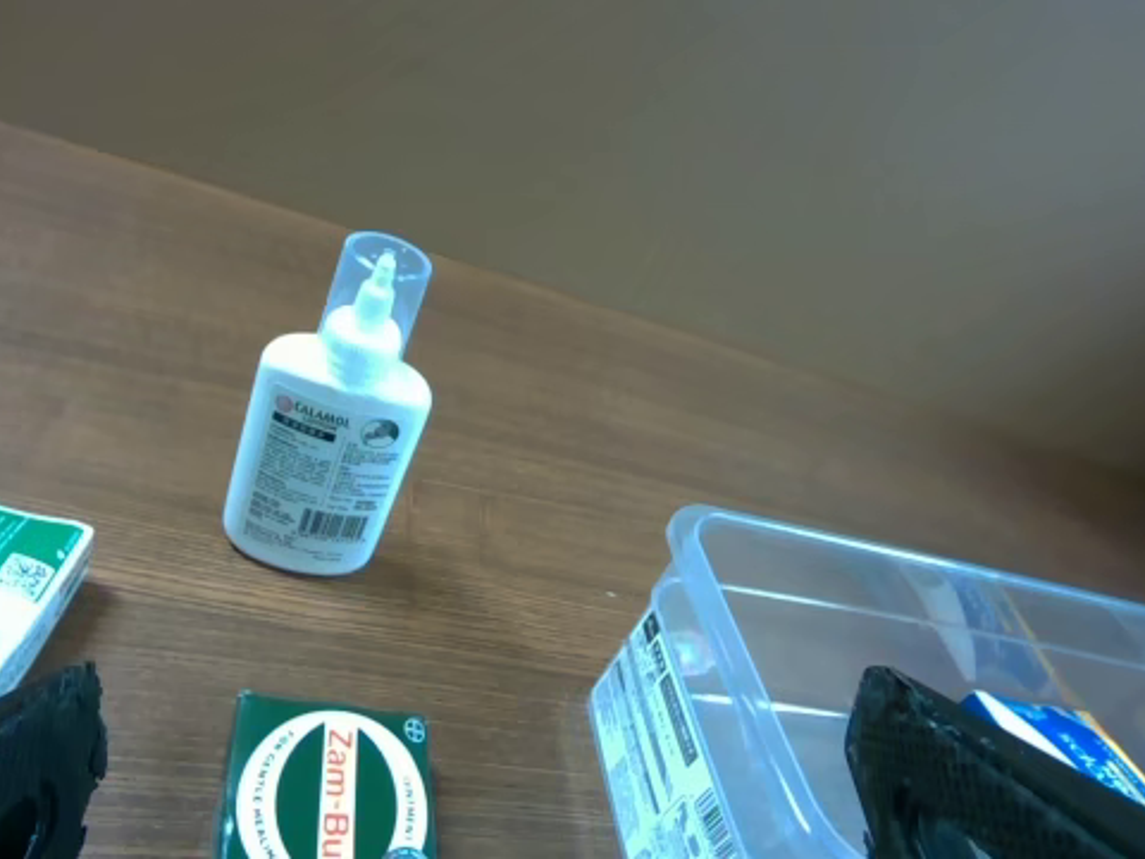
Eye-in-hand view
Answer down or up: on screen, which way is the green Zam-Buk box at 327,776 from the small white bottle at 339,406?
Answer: Down
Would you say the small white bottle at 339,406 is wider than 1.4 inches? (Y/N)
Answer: Y
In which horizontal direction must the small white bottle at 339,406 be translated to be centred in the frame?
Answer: Right
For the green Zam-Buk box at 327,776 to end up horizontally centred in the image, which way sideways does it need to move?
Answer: Right
